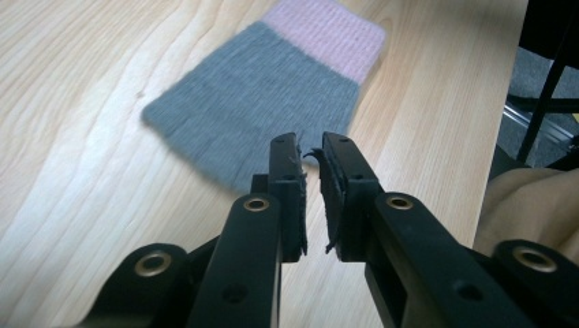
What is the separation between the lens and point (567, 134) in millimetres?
1159

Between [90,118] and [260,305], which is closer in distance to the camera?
[260,305]

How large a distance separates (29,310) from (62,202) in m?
0.051

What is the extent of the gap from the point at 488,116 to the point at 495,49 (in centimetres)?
7.4

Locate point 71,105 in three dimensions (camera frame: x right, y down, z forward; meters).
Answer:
(-0.126, -0.034, 0.169)

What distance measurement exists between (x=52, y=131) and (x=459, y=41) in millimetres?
307

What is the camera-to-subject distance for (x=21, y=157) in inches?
6.13

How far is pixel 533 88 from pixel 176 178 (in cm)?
152.2

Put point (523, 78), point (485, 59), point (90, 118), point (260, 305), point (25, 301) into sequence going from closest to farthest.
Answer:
point (260, 305) < point (25, 301) < point (90, 118) < point (485, 59) < point (523, 78)

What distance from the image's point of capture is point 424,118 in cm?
22.1

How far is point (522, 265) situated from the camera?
0.191ft

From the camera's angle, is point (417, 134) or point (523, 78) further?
point (523, 78)

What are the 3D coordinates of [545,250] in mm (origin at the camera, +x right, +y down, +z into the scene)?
(54, 18, 62)

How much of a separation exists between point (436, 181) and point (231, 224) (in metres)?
0.179

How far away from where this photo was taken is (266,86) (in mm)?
189

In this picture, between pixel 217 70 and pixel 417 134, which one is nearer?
pixel 217 70

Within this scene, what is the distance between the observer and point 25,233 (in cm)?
14.6

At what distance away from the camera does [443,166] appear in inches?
8.31

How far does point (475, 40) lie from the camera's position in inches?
10.27

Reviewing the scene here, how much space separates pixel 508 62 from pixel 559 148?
1208 millimetres

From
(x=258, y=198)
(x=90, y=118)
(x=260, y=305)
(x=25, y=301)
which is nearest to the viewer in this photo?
(x=260, y=305)

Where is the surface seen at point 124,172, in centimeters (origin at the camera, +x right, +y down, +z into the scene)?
(-9.2, 0.5, 16.4)

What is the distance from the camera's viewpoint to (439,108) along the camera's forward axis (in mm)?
227
